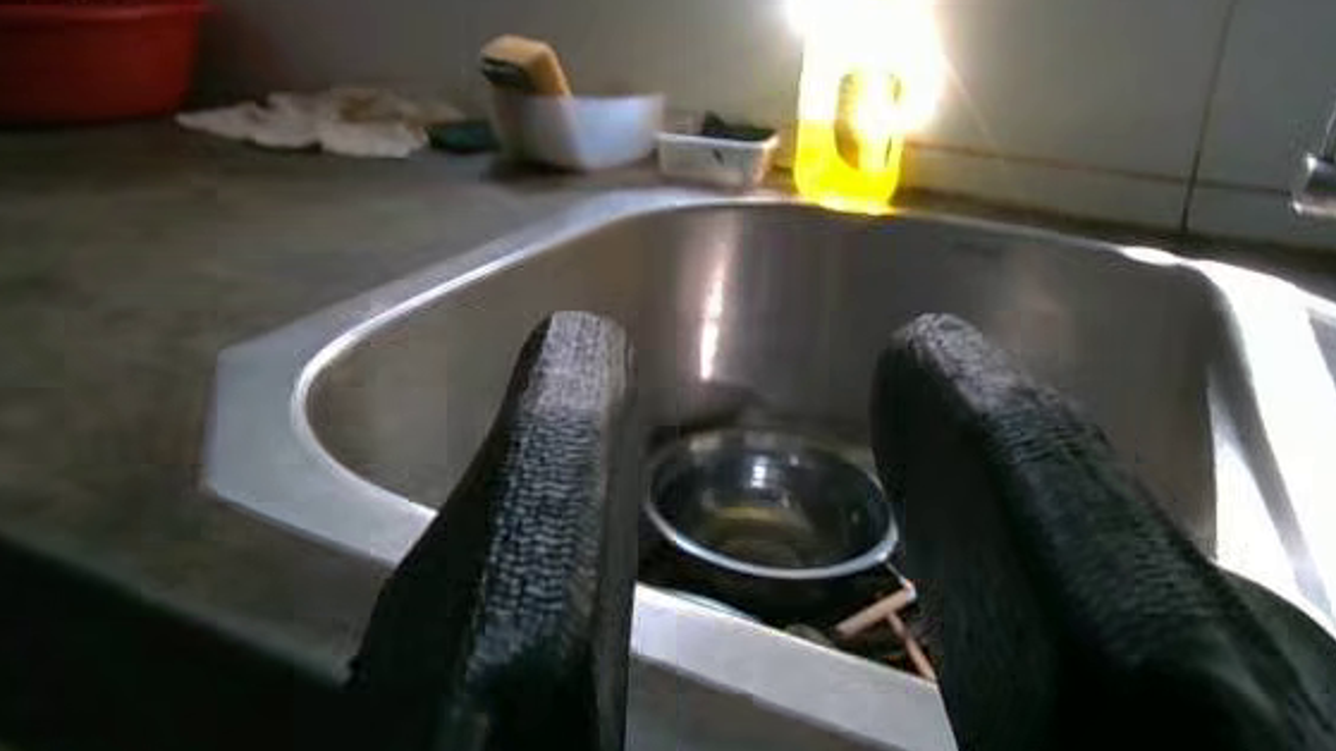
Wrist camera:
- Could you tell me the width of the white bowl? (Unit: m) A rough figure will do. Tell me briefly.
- The width of the white bowl is 0.05 m.
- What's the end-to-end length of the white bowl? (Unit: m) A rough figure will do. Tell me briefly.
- From one end to the other, the white bowl is roughly 0.12 m.
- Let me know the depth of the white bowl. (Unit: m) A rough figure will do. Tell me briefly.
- From the lens, the white bowl is about 0.69 m away.
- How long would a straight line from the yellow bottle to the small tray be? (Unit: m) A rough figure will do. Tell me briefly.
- distance from the yellow bottle to the small tray is roughly 0.10 m
